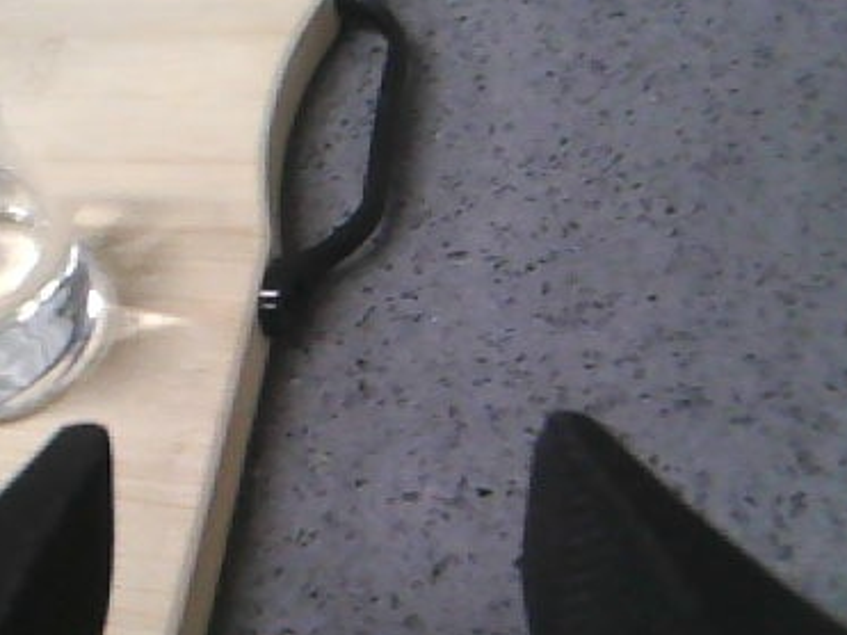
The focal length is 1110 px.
Is the black loop handle near (293, 275) within a radius of 6 cm around the gripper fingertips? Format: JSON

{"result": false}

